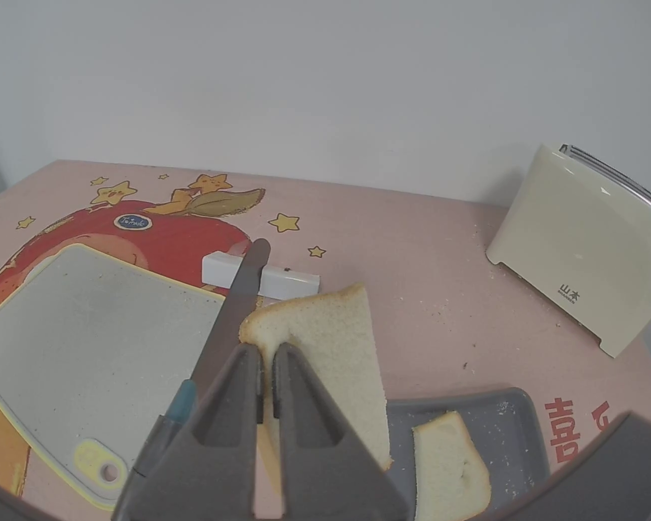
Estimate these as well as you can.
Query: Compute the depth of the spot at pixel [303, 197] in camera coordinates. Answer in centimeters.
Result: Around 40 centimeters.
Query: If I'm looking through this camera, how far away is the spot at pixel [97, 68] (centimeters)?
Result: Around 28 centimeters.
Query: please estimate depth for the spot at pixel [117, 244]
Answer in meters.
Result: Around 0.26 meters.
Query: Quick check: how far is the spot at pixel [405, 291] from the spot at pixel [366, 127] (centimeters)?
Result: Around 25 centimeters.
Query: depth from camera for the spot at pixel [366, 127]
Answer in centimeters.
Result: Around 37 centimeters.
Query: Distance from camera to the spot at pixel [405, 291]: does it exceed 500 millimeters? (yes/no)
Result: No.
